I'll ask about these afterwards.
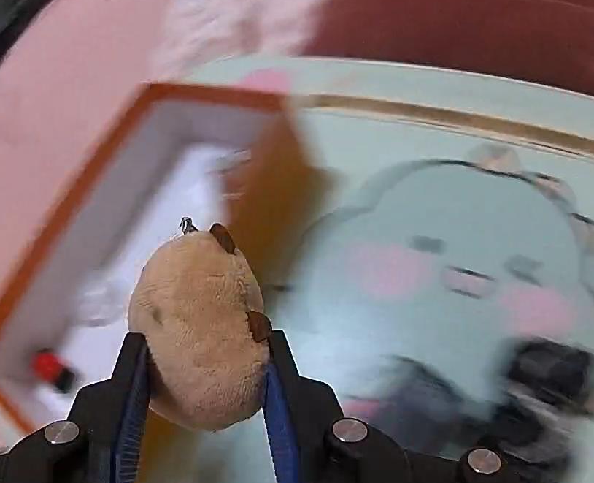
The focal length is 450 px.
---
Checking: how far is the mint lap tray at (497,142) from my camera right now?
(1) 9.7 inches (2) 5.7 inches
(1) 9.7 inches
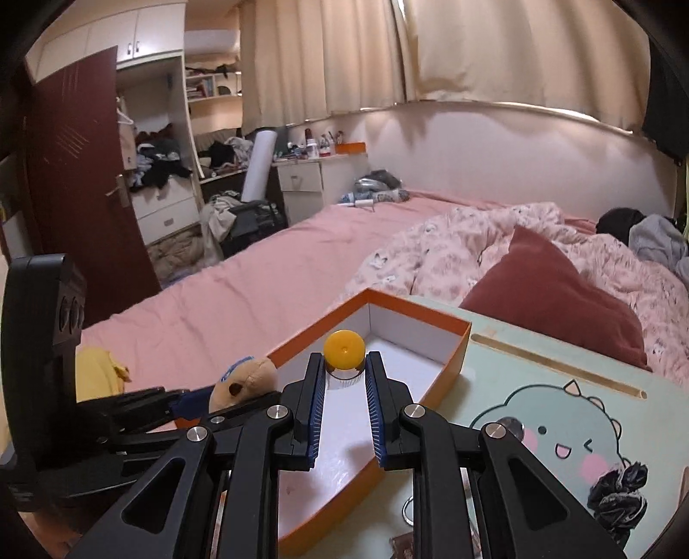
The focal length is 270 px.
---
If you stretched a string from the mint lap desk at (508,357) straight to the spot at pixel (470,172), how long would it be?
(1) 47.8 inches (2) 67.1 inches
(1) 47.8 inches
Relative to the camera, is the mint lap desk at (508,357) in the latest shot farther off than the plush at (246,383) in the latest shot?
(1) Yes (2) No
(1) Yes
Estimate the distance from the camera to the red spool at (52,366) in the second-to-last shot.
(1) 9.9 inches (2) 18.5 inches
(1) 9.9 inches
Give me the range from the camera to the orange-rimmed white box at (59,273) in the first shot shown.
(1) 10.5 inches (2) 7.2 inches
(1) 10.5 inches
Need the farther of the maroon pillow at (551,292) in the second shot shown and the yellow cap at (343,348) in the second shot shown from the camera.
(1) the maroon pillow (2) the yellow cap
(1) the maroon pillow
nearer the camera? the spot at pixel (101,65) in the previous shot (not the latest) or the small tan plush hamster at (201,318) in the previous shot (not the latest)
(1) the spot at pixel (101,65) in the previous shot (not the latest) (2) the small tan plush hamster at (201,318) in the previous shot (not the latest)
(2) the small tan plush hamster at (201,318) in the previous shot (not the latest)
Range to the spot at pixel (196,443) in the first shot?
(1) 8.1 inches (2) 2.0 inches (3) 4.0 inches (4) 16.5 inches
(1) 8.1 inches
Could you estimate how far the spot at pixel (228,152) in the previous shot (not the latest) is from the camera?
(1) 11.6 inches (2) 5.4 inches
(1) 11.6 inches
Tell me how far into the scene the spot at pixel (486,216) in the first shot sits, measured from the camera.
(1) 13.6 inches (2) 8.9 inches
(2) 8.9 inches
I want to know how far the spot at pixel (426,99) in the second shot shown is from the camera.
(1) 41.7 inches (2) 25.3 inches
(1) 41.7 inches
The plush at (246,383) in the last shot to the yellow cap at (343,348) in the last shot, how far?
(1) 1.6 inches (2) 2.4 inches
(2) 2.4 inches
